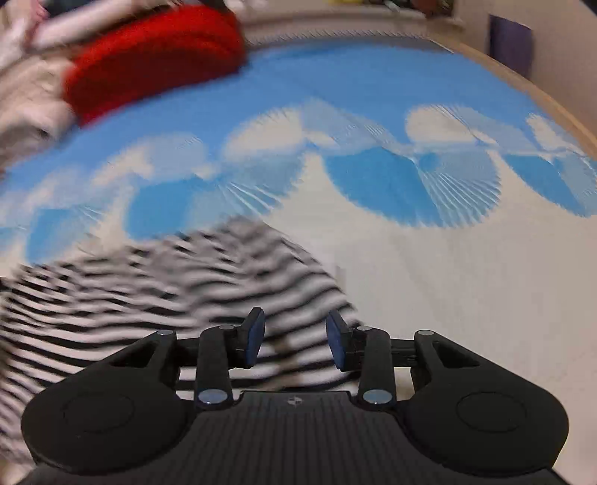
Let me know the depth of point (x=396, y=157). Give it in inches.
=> 14.6
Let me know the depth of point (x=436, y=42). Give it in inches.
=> 32.3
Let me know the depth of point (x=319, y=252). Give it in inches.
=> 11.4
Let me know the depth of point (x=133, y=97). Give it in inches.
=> 25.5
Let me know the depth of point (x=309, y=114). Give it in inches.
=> 18.7
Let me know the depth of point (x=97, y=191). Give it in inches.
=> 17.1
